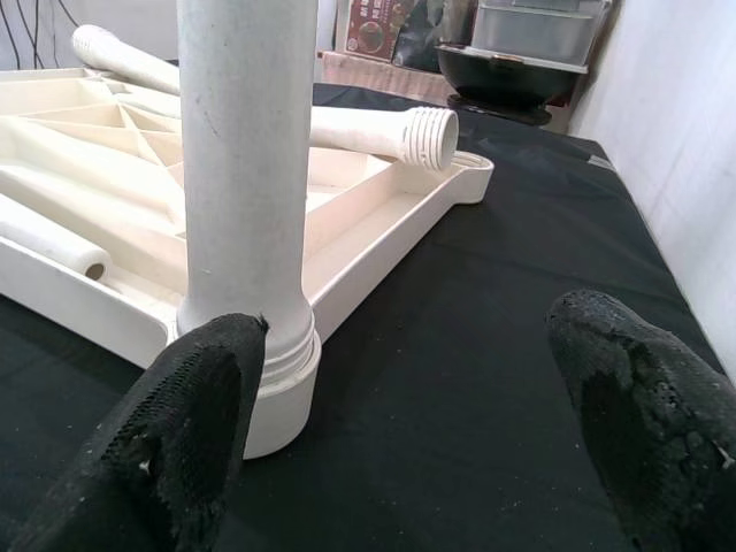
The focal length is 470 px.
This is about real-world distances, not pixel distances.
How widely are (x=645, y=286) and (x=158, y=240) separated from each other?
325 millimetres

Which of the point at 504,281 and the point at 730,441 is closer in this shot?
the point at 730,441

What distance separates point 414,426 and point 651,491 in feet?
0.450

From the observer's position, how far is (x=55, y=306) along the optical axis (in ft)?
0.698

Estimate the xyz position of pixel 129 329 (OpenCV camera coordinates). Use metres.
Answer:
(-0.094, 0.024, 0.186)

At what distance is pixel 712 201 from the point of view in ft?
1.109

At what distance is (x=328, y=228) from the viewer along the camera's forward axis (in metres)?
0.314

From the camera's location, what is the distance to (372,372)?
0.735ft

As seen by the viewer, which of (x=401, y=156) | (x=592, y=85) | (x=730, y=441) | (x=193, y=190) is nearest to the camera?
(x=730, y=441)

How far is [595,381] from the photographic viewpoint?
80 mm

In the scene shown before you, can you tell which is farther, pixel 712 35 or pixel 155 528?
pixel 712 35

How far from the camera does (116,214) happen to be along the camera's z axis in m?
0.250

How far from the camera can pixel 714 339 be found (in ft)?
0.924

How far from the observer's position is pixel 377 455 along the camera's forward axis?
18.2 cm

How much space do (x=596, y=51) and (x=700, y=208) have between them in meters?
0.785

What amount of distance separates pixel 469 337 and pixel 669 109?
39.6 cm

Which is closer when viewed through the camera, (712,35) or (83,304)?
(83,304)

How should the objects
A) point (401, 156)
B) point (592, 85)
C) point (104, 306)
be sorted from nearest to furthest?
point (104, 306) → point (401, 156) → point (592, 85)

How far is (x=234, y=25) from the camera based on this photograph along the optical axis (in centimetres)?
11.0

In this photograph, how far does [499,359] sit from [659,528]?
0.180 meters

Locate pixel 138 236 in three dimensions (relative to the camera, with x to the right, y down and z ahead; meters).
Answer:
(-0.118, -0.018, 0.243)

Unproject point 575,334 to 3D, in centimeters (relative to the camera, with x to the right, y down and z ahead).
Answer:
(4.0, 1.2, 8.7)

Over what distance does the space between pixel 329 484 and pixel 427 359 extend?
0.088 meters
